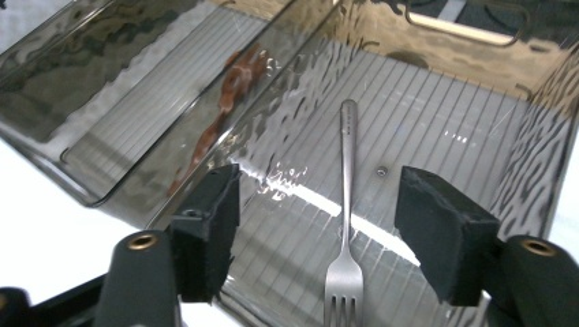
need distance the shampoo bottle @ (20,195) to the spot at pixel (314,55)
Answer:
I don't see the shampoo bottle anywhere in the frame.
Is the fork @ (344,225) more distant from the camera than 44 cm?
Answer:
nope
